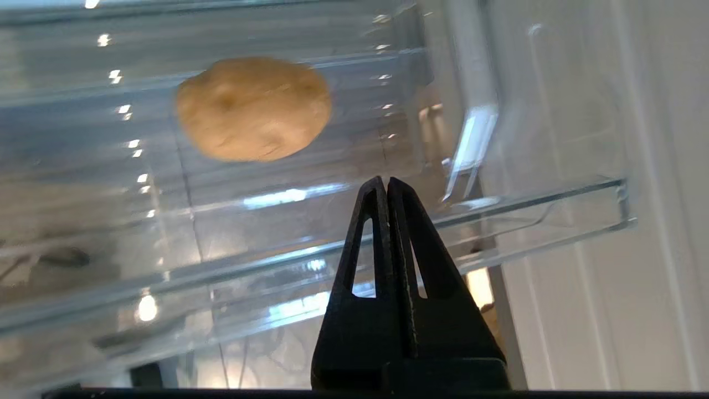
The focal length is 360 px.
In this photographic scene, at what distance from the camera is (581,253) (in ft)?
0.86

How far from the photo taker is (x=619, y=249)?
0.23 meters

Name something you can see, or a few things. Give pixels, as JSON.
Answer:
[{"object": "potato", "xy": [253, 109]}]
